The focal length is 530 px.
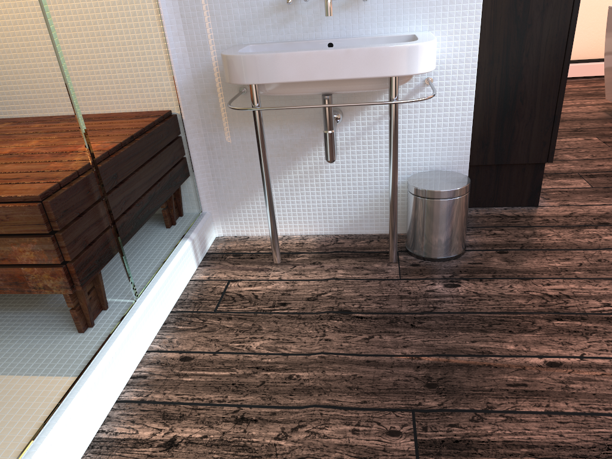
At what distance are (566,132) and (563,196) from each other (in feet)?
3.71

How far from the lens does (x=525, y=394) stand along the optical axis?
130 cm

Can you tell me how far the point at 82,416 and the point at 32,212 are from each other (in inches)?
19.0

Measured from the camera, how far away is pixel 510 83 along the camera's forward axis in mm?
2038

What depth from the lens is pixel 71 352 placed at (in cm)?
123

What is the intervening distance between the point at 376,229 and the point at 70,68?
1280 millimetres

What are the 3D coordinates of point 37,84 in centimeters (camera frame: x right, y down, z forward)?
(-57, -35, 112)

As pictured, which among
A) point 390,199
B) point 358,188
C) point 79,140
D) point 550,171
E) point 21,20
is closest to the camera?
point 21,20

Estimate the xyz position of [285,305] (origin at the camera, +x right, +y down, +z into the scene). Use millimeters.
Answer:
(-65, 179, 1726)

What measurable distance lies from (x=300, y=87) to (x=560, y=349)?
106cm

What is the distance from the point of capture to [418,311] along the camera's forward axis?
1642mm

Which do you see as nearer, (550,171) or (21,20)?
(21,20)

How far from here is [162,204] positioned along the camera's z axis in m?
1.75

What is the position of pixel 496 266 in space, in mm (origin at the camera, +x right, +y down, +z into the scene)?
(667, 55, 1855)

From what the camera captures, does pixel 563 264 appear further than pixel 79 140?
Yes

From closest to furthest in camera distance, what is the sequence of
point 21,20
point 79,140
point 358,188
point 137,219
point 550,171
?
point 21,20, point 79,140, point 137,219, point 358,188, point 550,171

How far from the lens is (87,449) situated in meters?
1.25

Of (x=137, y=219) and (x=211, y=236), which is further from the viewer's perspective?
(x=211, y=236)

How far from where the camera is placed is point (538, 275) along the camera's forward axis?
1.78 metres

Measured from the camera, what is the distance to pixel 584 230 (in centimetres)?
205

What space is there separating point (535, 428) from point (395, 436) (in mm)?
318

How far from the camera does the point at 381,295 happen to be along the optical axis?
68.5 inches

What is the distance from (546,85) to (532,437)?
1.41 meters
